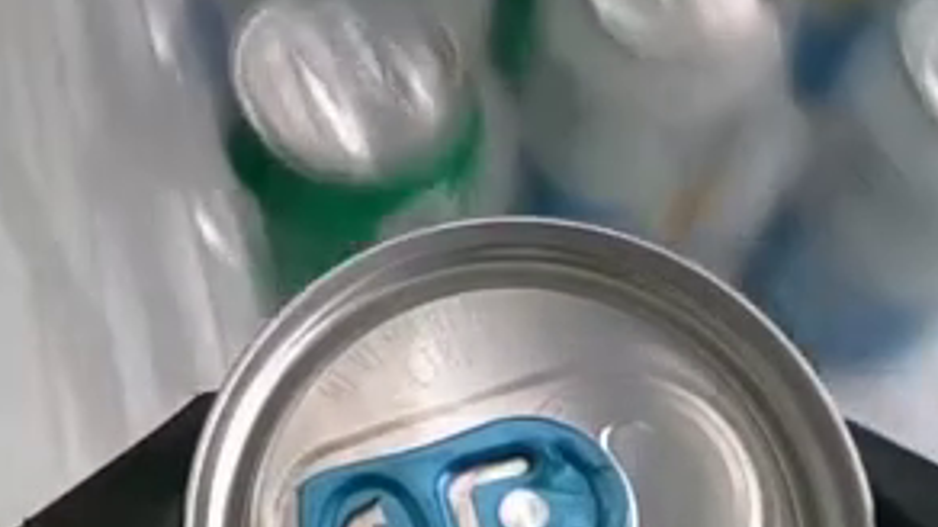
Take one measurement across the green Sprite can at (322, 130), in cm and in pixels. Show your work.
Real size ≈ 5.9 cm
Edge pixels: (233, 160), (471, 81)
Size in pixels = √((471 - 233)² + (160 - 81)²) = 251 px
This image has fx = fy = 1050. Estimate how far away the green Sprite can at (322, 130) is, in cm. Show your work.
Distance from the camera = focal length × real size / size in pixels = 1050 × 5.9 / 251 = 24.7 cm
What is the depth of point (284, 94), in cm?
24.0
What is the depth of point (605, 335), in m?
0.08
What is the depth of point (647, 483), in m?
0.08
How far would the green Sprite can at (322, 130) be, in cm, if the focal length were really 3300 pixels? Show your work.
Distance from the camera = focal length × real size / size in pixels = 3300 × 5.9 / 251 = 77.6 cm
